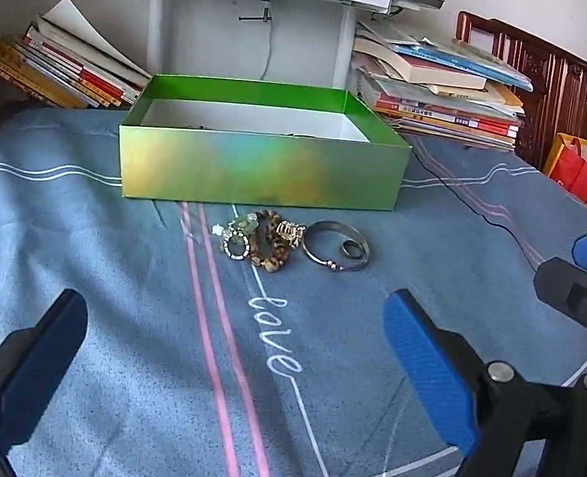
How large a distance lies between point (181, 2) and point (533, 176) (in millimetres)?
701

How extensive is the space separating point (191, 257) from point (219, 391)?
121 millimetres

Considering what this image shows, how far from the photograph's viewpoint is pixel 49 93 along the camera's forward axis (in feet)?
1.51

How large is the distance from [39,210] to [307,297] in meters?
0.24

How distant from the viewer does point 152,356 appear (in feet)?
0.67

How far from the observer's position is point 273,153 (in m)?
0.33

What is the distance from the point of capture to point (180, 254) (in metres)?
0.29

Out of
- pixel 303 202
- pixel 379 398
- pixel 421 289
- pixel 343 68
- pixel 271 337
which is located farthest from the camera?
pixel 343 68

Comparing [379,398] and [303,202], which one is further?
[303,202]

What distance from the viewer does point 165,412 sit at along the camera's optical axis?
7.02 inches

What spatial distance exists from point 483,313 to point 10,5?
0.82 meters

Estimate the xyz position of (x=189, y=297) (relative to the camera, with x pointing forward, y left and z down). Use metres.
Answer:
(0.252, 0.070, 0.042)

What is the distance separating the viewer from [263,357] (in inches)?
8.81

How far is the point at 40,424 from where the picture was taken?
14.8 centimetres

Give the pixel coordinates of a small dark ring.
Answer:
(352, 249)

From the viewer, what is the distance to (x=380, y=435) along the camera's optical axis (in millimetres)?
191

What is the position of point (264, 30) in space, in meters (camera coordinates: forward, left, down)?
(0.642, 0.044, -0.390)

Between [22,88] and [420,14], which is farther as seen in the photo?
[420,14]
